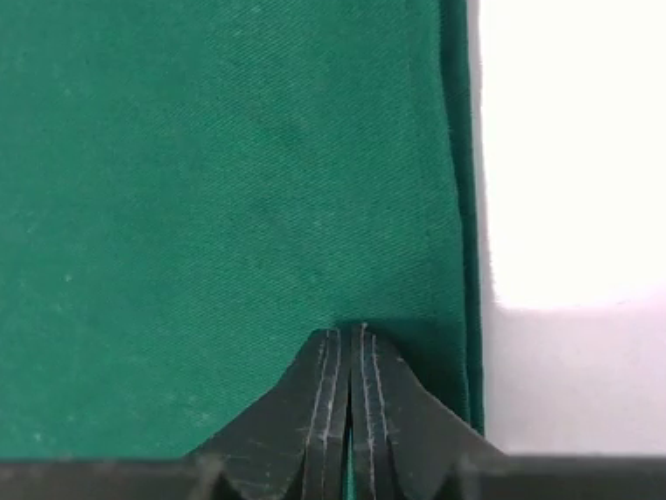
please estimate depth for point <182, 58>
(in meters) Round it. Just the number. 0.15
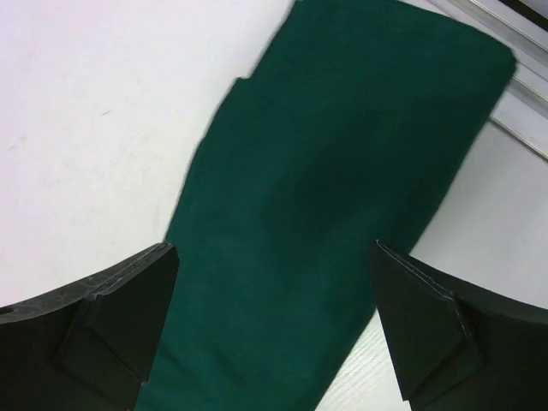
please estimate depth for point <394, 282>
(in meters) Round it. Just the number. 0.12
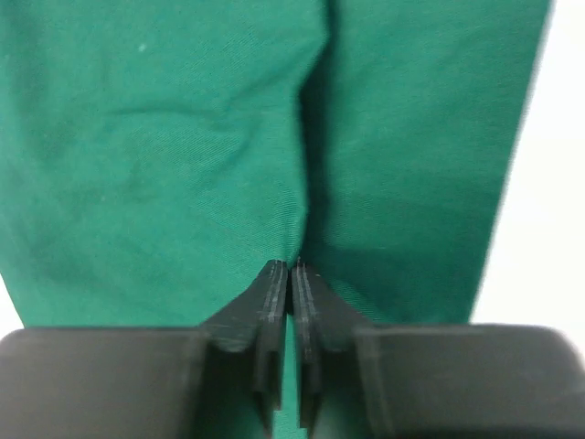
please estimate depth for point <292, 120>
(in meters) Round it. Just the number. 0.16
